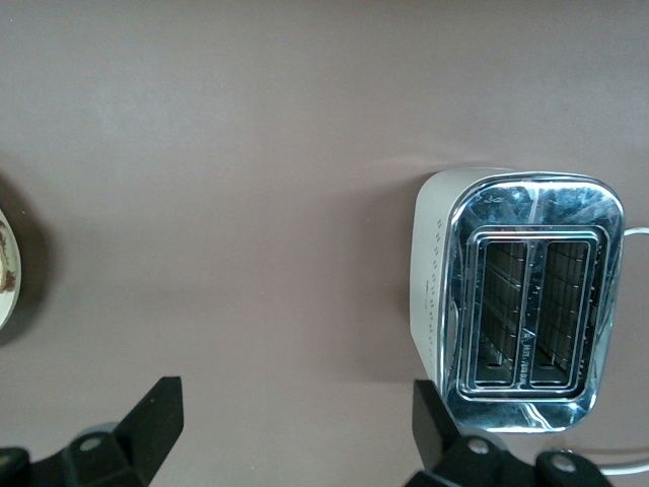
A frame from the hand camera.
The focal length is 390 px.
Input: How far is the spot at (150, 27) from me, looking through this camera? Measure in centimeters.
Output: 47.0
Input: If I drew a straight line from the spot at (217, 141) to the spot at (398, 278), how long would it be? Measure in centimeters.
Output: 29.5
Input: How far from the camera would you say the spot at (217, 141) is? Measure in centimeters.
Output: 49.7
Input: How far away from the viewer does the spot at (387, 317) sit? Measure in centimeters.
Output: 54.2
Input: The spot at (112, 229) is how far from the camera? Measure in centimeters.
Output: 52.6
